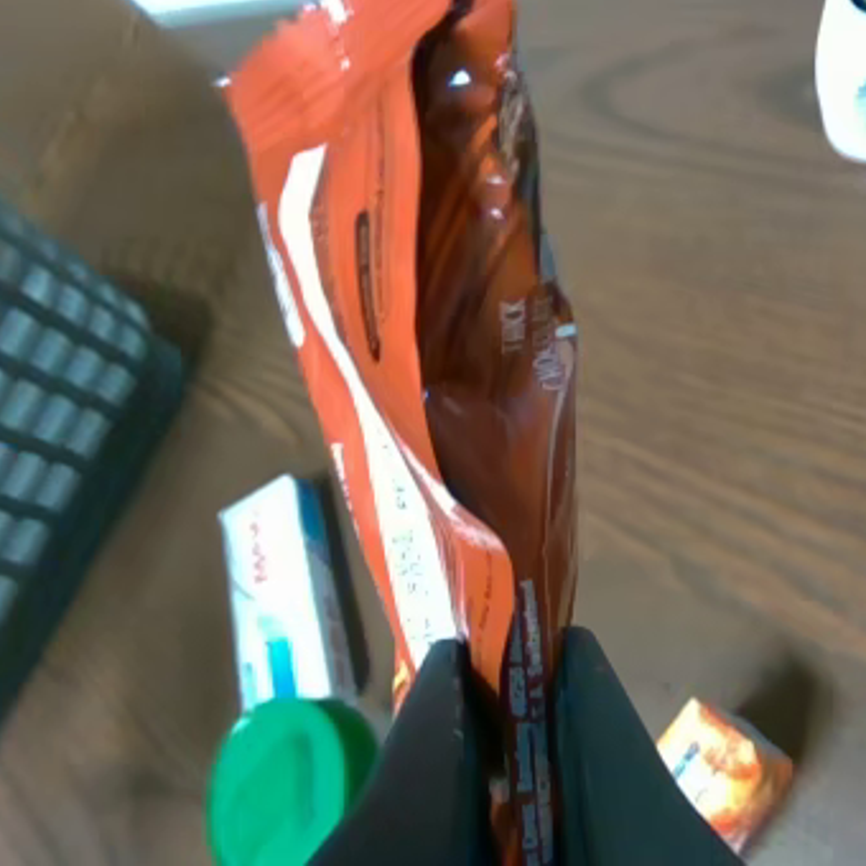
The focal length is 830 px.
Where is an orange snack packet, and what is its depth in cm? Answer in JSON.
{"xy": [729, 767], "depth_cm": 25.0}
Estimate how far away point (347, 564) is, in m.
0.421
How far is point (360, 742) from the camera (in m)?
0.291
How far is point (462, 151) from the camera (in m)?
0.074
